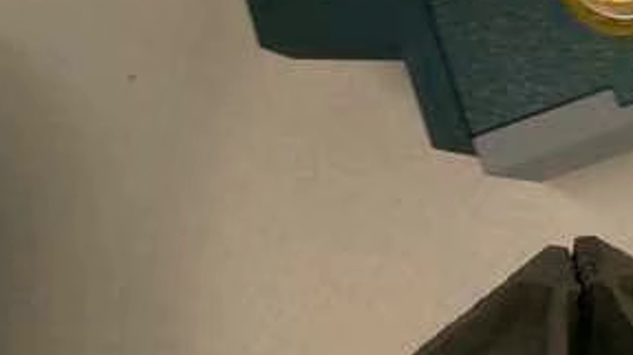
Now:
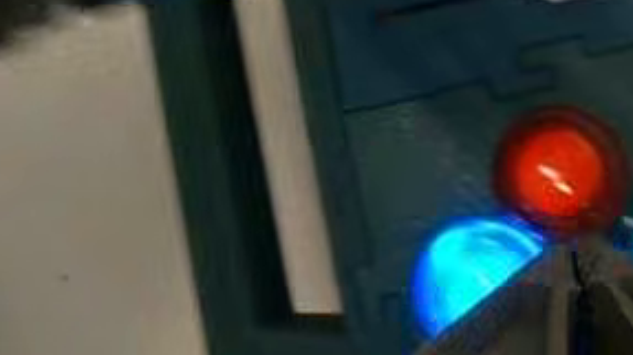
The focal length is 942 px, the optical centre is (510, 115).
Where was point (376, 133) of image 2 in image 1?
out of view
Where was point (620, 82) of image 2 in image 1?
out of view
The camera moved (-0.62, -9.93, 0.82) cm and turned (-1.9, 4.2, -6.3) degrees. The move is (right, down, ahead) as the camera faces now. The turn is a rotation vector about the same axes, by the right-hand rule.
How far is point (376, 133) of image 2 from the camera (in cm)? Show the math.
In image 1: out of view, so can't triangulate
Depth: about 23.1 cm
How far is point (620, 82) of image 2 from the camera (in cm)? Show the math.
In image 1: out of view, so can't triangulate
Depth: about 22.4 cm
